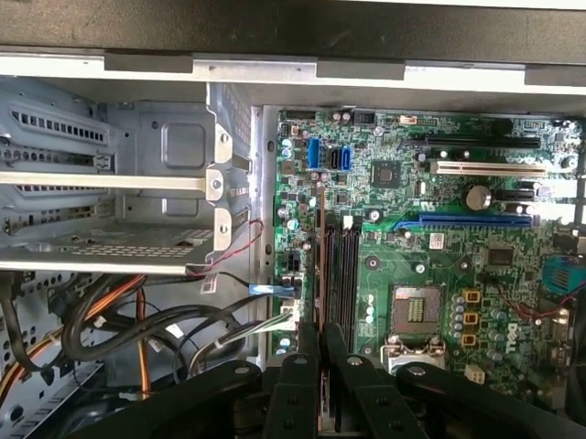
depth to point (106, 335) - 31.0 cm
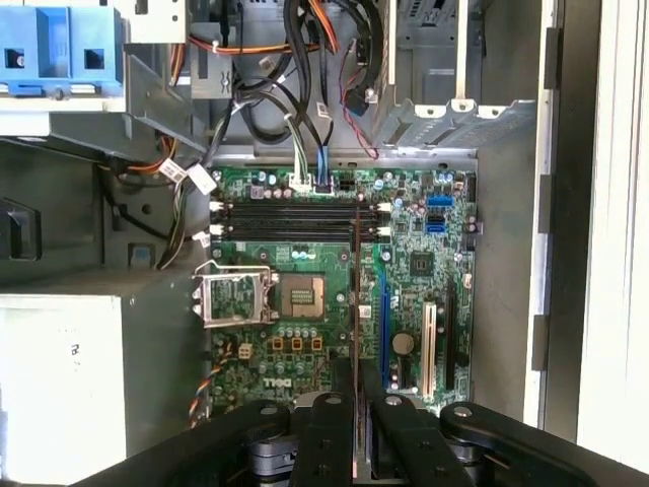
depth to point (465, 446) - 10.3 cm
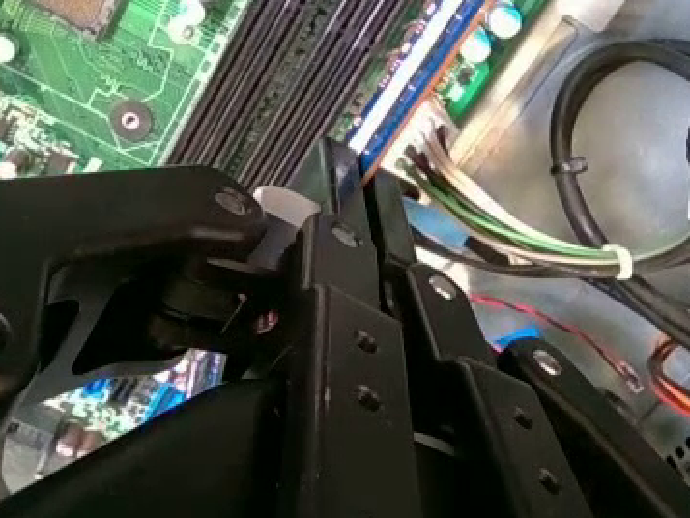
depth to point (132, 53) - 20.1 cm
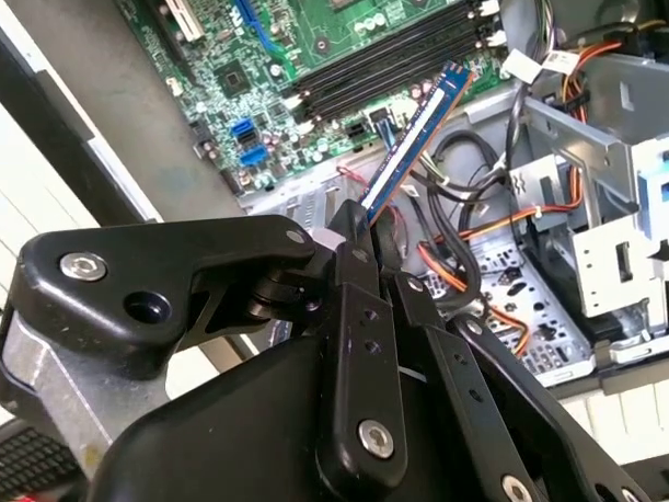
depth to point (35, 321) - 6.6 cm
